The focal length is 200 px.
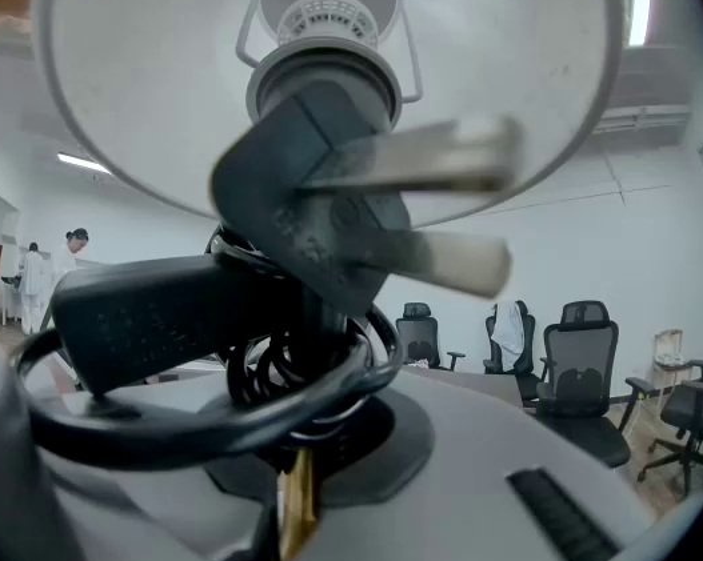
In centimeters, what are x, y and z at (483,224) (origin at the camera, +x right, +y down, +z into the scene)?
(154.8, -61.1, 211.8)

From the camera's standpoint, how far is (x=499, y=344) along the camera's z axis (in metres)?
1.78

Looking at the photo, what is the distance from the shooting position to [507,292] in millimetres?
1925

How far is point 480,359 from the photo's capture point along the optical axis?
2.01 m

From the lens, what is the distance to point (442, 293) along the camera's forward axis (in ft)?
7.80

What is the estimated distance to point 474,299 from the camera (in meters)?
2.15

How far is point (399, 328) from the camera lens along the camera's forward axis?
2.32 metres

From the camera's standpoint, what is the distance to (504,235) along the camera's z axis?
196.9 centimetres

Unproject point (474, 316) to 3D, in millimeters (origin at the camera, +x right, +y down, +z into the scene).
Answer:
(1367, 417, 2125)

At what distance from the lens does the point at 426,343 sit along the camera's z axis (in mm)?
2279

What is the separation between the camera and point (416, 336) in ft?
7.56

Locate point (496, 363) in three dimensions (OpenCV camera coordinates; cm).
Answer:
(143.2, 82.7, 175.6)
